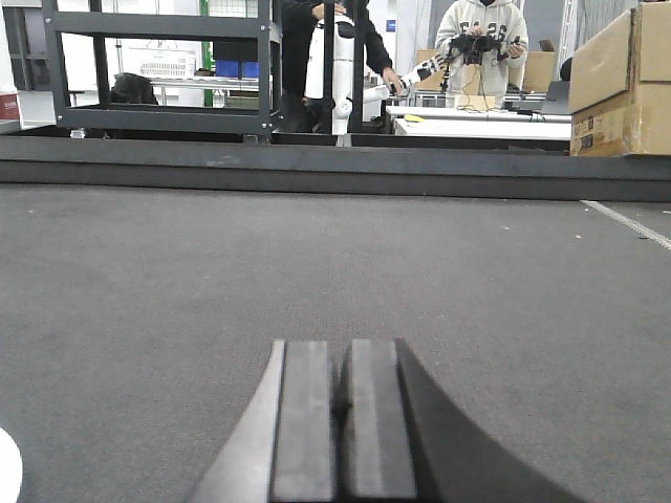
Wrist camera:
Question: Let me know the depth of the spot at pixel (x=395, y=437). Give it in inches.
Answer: about 3.3 inches

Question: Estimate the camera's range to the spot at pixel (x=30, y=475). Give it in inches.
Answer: about 12.3 inches

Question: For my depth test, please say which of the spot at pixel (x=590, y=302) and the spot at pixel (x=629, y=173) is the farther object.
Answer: the spot at pixel (x=629, y=173)

